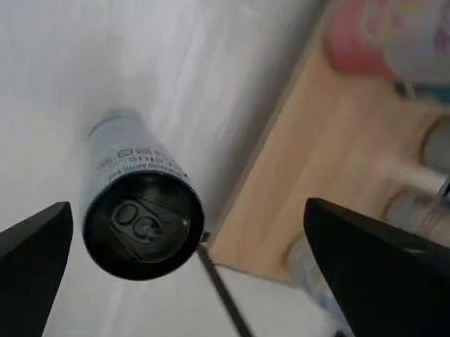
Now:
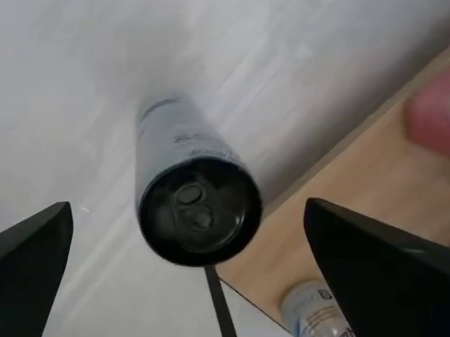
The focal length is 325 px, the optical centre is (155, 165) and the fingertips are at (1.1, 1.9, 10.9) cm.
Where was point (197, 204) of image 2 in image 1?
[136, 221]
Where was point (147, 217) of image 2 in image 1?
[92, 241]
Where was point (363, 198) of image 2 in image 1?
[318, 150]
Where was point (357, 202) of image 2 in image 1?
[314, 157]
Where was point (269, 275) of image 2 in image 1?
[264, 243]
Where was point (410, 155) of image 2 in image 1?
[346, 88]
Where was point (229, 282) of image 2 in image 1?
[229, 264]
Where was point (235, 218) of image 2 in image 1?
[183, 221]
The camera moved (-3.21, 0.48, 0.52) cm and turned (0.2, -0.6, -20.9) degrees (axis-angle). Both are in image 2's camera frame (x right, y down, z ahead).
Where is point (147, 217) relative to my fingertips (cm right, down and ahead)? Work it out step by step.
In image 1: (92, 241)
Lens distortion: small
Corrected for the turn = (92, 241) rotated by (-0.2, 0.6, 20.9) degrees = (72, 215)
Parallax in x = 72 − 147 = -75 px
Pixels from centre = 72 − 155 = -83 px
Depth = (focal length × move right − pixels from centre × move ahead) / parallax = (325 × (-3.21) − (-83) × 0.52) / (-75) = (-1043.25 − (-43.16)) / (-75) = -1000.09 / (-75) = 13.3 cm
Right of the camera = (x − centre x) × depth / focal length = (147 − 155) × 13.3 / 325 = -0.3 cm
Down from the camera = (y − centre y) × depth / focal length = (217 − 165) × 13.3 / 325 = 2.1 cm
Offset = (right, down, depth) − fingertips = (-0.3, 2.1, 13.3) − (1.1, 1.9, 10.9) = (-1.4, 0.2, 2.4) cm
Is that point where the fingertips would close? no
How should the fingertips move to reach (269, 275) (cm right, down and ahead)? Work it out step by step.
In image 1: (264, 243)
Lens distortion: small
Corrected for the turn = (264, 243) rotated by (-0.2, 0.6, 20.9) degrees = (232, 279)
Parallax in x = 232 − 269 = -37 px
Pixels from centre = 232 − 155 = 77 px
Depth = (focal length × move right − pixels from centre × move ahead) / parallax = (325 × (-3.21) − 77 × 0.52) / (-37) = (-1043.25 − 40.04) / (-37) = -1083.29 / (-37) = 29.3 cm
Right of the camera = (x − centre x) × depth / focal length = (269 − 155) × 29.3 / 325 = 10.3 cm
Down from the camera = (y − centre y) × depth / focal length = (275 − 165) × 29.3 / 325 = 9.9 cm
Offset = (right, down, depth) − fingertips = (10.3, 9.9, 29.3) − (1.1, 1.9, 10.9) = (9.2, 8.0, 18.4) cm
Is that point where the fingertips would close? no
